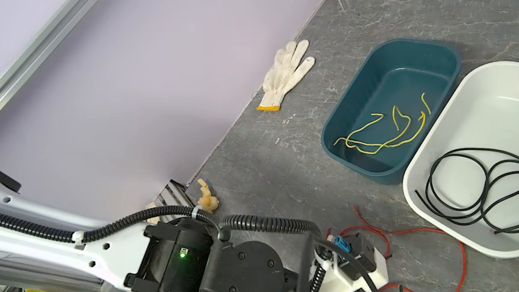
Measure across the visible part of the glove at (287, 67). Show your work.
Real span ≈ 20.4 cm
Opposite edges: (259, 105), (308, 41)
Span in pixels = √((308 − 259)² + (105 − 41)²) = 81 px
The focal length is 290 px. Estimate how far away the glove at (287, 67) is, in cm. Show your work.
Depth = focal length × real span / span in pixels = 290 × 20.4 / 81 = 73.0 cm
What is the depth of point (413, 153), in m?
0.424
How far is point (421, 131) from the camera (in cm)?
43.1
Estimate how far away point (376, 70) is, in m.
0.573
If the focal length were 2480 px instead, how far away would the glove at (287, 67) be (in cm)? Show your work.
Depth = focal length × real span / span in pixels = 2480 × 20.4 / 81 = 624.6 cm
